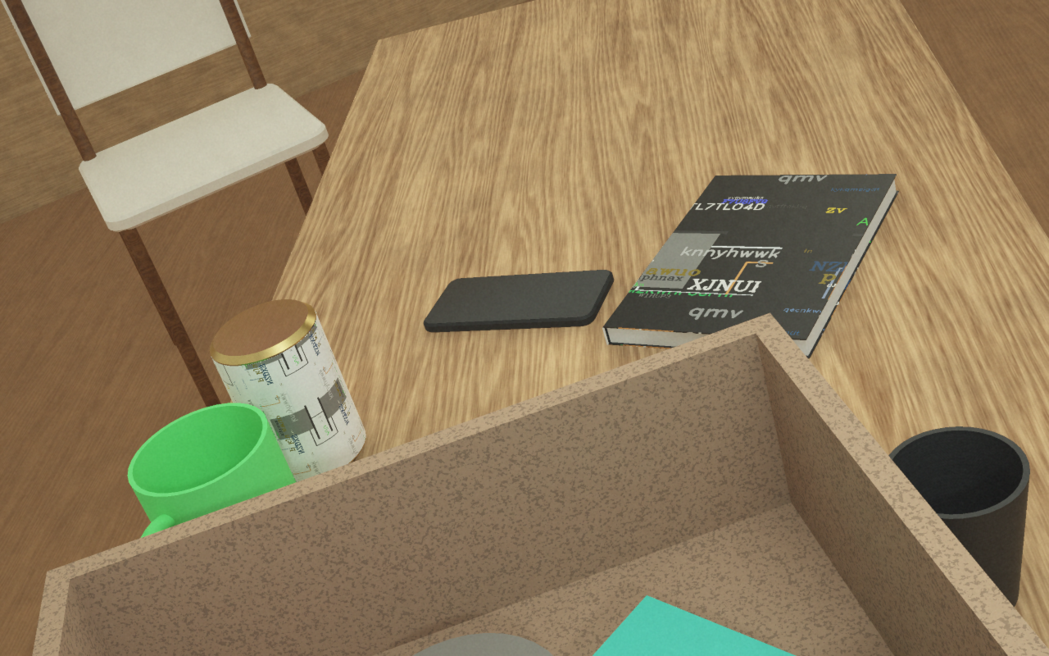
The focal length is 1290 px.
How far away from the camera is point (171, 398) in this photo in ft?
8.72

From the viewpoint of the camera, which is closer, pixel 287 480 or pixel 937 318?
pixel 287 480

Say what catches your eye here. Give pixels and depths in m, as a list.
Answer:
- can [291,384]: 0.834 m
- phone [520,302]: 0.993 m

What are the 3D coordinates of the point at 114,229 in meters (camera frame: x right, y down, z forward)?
(-0.739, -0.178, 2.318)

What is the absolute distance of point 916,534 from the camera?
0.52 meters

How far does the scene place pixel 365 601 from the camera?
0.70m

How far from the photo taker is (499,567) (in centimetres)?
70.8

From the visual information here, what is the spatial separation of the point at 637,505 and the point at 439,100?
32.47 inches

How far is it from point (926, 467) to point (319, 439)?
40.2 cm

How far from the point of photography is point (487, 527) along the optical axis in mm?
693

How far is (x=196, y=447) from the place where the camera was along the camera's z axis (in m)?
0.81

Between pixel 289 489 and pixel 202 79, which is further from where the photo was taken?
pixel 202 79

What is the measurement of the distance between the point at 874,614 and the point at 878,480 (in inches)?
4.34

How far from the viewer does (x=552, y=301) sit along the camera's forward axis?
3.219ft

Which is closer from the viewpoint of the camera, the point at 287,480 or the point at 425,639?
the point at 425,639

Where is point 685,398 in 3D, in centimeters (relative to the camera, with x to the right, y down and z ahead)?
(8.5, 3.7, 68.1)

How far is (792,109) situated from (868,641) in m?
0.65

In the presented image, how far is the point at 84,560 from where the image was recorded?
66.2cm
